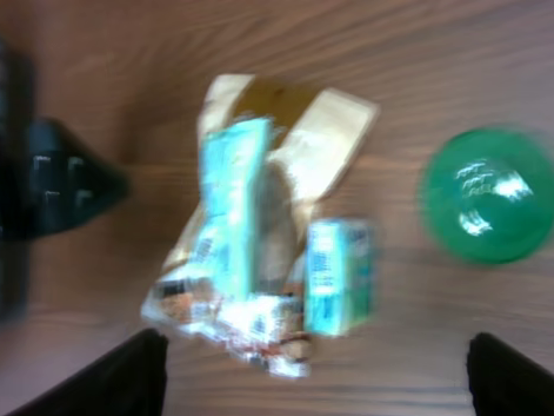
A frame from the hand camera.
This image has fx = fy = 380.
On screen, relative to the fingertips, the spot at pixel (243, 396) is lower.
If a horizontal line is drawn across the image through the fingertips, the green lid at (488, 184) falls above it.
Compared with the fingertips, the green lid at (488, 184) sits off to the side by 7.4cm right.
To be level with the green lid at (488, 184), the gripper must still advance 9.3cm.
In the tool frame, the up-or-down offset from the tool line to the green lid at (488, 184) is 0.9cm up.
